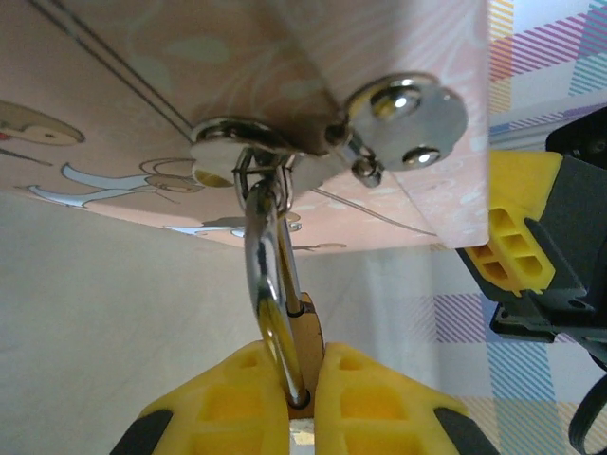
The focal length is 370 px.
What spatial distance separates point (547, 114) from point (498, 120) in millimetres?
82

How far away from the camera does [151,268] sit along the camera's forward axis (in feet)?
0.337

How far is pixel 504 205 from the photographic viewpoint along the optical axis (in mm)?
149

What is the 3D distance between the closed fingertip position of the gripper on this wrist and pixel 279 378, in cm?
2.1

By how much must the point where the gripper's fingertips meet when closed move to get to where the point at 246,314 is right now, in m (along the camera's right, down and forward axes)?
(-0.020, -0.003, 0.048)

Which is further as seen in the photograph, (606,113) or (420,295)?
(420,295)

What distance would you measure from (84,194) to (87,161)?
1.9cm

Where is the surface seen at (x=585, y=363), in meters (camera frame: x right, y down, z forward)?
(0.451, 0.211, 0.578)

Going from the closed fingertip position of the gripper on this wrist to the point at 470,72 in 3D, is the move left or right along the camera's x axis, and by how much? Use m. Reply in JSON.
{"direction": "right", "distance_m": 0.019}

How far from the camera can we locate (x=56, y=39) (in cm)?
3.6

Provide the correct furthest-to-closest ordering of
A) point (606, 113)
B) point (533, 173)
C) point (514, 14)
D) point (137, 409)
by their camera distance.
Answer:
1. point (514, 14)
2. point (606, 113)
3. point (533, 173)
4. point (137, 409)

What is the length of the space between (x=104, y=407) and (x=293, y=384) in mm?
47

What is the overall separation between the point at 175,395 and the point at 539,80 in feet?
2.415

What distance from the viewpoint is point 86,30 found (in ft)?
0.117

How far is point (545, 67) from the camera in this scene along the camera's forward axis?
1.912 feet

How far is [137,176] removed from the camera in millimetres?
69

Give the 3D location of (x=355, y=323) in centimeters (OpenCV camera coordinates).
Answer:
(3.9, 6.5, 25.3)

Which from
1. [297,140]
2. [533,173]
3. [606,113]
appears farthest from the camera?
[606,113]

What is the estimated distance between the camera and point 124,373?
0.091 meters

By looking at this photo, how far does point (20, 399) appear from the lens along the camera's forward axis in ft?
0.231

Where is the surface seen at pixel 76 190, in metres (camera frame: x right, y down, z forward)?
(-0.044, -0.008, 0.074)

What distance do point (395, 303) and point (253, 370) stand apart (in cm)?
31.6

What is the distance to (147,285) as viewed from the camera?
101 mm

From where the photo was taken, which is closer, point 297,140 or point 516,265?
point 297,140

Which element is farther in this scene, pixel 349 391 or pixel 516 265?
pixel 516 265

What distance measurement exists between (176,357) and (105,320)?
0.026 meters

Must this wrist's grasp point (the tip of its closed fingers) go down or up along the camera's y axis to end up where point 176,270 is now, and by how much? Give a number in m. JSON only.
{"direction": "up", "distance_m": 0.023}
